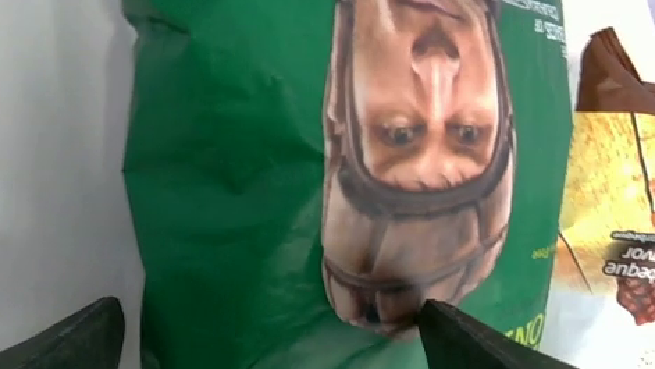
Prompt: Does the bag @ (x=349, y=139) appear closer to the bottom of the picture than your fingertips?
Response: No

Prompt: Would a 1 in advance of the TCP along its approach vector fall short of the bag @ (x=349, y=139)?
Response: No

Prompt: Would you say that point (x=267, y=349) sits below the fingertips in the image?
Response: Yes

